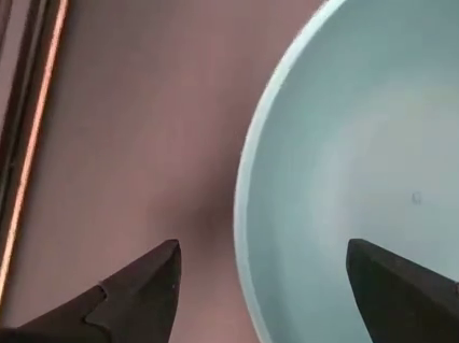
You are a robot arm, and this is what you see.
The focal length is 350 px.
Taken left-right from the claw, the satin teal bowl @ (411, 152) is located six centimetres right.
